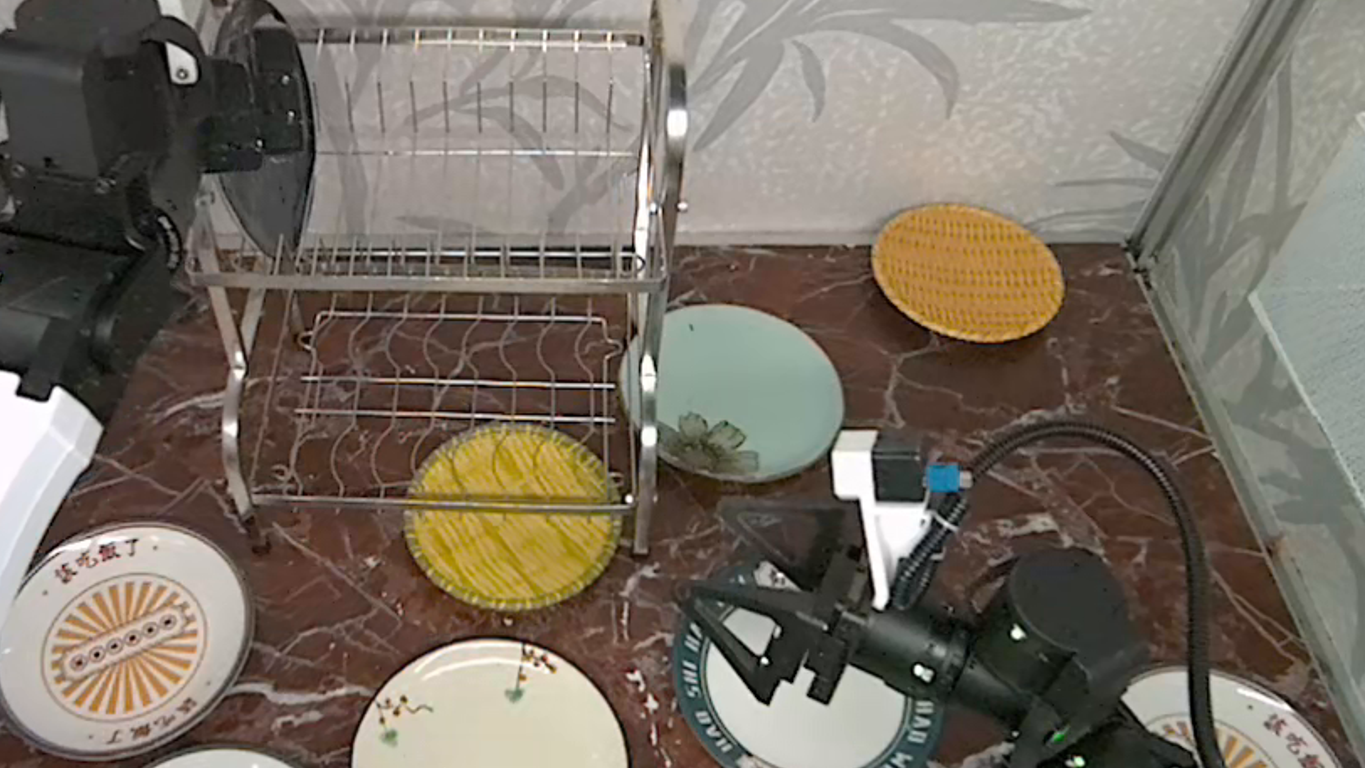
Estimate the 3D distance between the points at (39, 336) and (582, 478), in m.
0.64
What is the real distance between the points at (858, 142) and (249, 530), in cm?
68.5
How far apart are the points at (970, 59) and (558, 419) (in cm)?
50.9
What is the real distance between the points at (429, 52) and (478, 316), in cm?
24.5
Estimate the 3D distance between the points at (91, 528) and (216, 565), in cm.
11.1
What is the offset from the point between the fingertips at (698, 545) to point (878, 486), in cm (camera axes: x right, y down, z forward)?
8.5, -4.3, -7.4
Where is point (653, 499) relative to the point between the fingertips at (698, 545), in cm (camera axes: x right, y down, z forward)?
-0.1, -0.1, 22.4
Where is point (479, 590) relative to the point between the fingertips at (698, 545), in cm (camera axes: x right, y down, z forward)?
-13.6, 7.3, 24.4
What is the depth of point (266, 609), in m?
0.99
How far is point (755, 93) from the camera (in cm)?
116.8
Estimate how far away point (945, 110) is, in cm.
118.3
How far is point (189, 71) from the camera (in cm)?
61.0
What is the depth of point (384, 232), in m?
1.29
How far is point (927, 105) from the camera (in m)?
1.18
